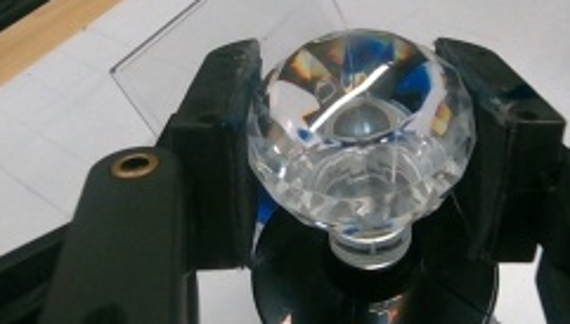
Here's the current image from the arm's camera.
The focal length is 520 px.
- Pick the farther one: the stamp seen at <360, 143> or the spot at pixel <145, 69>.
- the spot at pixel <145, 69>
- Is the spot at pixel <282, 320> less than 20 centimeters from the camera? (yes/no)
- yes
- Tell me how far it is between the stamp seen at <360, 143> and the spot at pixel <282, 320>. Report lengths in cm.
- 4.1 centimeters
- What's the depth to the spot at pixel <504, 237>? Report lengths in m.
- 0.088 meters
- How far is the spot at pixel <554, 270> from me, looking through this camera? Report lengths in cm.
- 7.9 centimeters
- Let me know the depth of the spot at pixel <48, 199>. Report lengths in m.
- 0.304 meters
